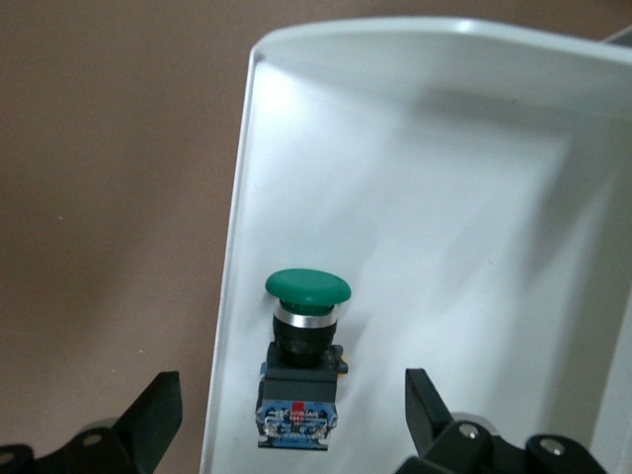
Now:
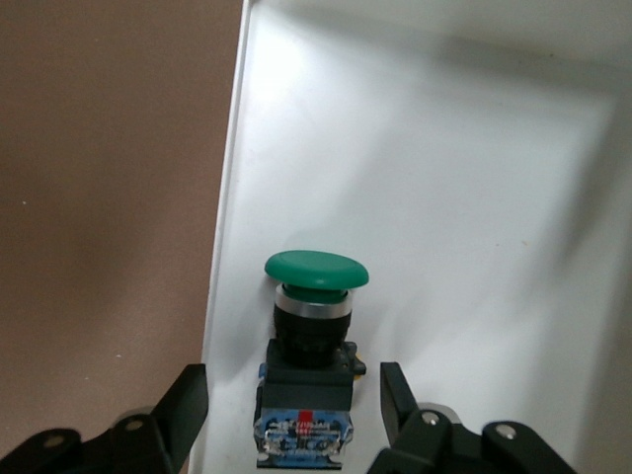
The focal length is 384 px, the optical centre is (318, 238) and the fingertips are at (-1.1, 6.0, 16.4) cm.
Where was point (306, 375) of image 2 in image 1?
[298, 373]
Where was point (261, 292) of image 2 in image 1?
[263, 302]
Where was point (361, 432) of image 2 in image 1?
[344, 419]
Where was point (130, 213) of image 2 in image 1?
[149, 227]
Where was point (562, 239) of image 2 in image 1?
[523, 259]
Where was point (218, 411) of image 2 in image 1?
[227, 401]
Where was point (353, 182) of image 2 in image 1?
[343, 207]
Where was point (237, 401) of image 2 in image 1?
[243, 393]
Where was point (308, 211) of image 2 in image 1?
[304, 232]
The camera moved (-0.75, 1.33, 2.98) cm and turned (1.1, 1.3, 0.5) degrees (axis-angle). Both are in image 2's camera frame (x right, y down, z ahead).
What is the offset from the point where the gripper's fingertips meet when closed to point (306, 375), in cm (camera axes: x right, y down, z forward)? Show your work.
Match in image 1: (298, 373)
Lens distortion: small
Corrected for the turn = (298, 373) rotated by (-1.1, -1.3, -0.5) degrees = (290, 382)
Shift in x = 290 - 306 = -16 px
Pixels from centre = 290 - 318 = -28 px
Depth = (focal length * move right - pixels from centre * move ahead) / shift = (384 * (-0.75) - (-28) * 2.98) / (-16) = (-288 - (-83.44)) / (-16) = -204.56 / (-16) = 12.8 cm
Right of the camera = (x - centre x) * depth / focal length = (306 - 318) * 12.8 / 384 = -0.4 cm
Down from the camera = (y - centre y) * depth / focal length = (375 - 238) * 12.8 / 384 = 4.6 cm
From the fingertips = (right, down, depth) - fingertips = (-0.4, 4.6, 12.8) - (-1.1, 6.0, 16.4) = (0.7, -1.4, -3.6) cm
Between the fingers? maybe
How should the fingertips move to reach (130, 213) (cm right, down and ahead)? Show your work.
Match in image 1: (149, 227)
Lens distortion: small
Corrected for the turn = (149, 227) rotated by (-1.1, -1.3, -0.5) degrees = (138, 236)
Shift in y = 236 - 213 = 23 px
Pixels from centre = 236 - 238 = -2 px
Depth = (focal length * move down - pixels from centre * move ahead) / shift = (384 * 1.33 - (-2) * 2.98) / 23 = (510.72 - (-5.96)) / 23 = 516.68 / 23 = 22.5 cm
Right of the camera = (x - centre x) * depth / focal length = (130 - 318) * 22.5 / 384 = -11.0 cm
Down from the camera = (y - centre y) * depth / focal length = (213 - 238) * 22.5 / 384 = -1.5 cm
From the fingertips = (right, down, depth) - fingertips = (-11.0, -1.5, 22.5) - (-1.1, 6.0, 16.4) = (-9.9, -7.5, 6.1) cm
Between the fingers? no
